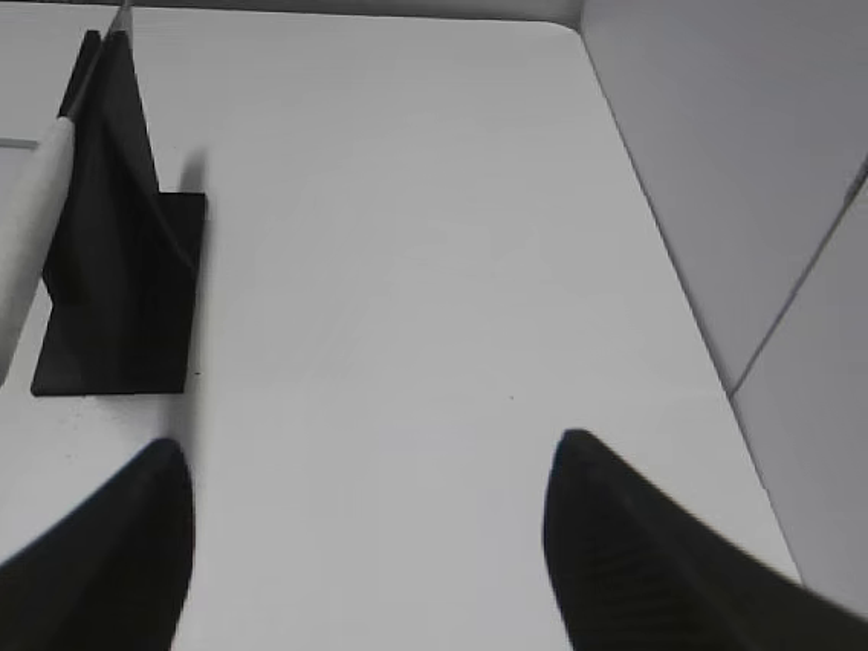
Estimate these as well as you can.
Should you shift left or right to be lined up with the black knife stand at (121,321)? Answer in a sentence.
Relative to the gripper, the black knife stand at (121,321) is on the left.

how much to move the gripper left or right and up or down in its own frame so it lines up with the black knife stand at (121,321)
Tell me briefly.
The gripper should go 12.7 centimetres left and 8.1 centimetres down.

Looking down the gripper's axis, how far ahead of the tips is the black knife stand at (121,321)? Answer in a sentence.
The approach depth from the fingertips to the black knife stand at (121,321) is about 26.4 centimetres.

